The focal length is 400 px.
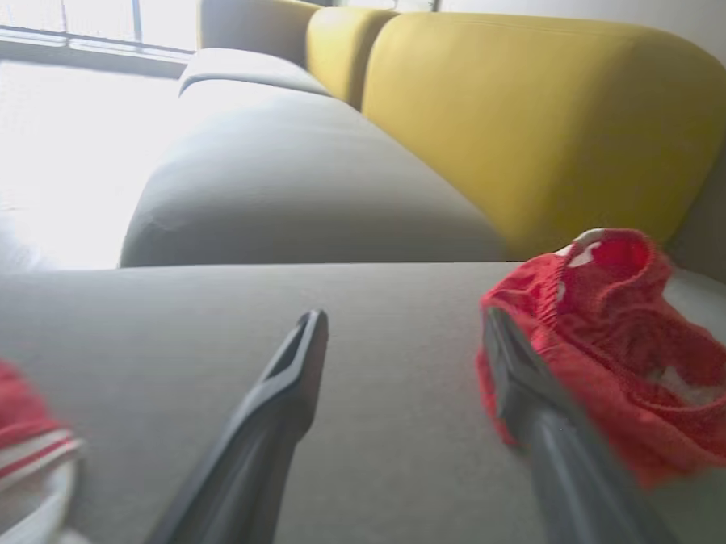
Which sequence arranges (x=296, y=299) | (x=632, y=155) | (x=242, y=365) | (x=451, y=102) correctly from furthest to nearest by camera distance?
1. (x=451, y=102)
2. (x=632, y=155)
3. (x=296, y=299)
4. (x=242, y=365)

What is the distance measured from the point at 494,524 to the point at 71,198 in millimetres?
1430

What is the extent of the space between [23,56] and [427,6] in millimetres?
2653

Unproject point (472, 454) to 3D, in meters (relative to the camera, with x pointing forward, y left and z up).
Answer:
(0.225, -0.063, -0.105)

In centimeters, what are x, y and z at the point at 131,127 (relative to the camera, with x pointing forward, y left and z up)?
(183.2, 104.2, 65.6)

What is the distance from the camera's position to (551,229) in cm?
61.9

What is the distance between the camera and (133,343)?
0.881 ft

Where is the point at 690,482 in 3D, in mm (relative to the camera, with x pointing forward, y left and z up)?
(224, -201, -131)

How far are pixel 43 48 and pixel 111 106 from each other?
1.110 meters

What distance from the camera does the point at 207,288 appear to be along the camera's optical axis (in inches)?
13.08

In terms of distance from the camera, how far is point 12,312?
0.282m

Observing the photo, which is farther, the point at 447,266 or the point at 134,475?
the point at 447,266

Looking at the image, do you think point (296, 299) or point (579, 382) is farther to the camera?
point (296, 299)

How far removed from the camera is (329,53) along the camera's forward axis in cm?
166.2

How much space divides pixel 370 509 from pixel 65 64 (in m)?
3.438

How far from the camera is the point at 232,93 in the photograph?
1.108 meters

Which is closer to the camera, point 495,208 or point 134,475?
point 134,475

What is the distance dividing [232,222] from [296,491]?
403 mm

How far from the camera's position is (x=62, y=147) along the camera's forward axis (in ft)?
5.024

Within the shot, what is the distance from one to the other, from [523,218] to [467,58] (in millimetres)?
390

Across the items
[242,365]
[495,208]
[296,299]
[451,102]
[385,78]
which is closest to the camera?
[242,365]

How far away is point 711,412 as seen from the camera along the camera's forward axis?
0.204 metres

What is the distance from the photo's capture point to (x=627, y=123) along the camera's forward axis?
527 millimetres
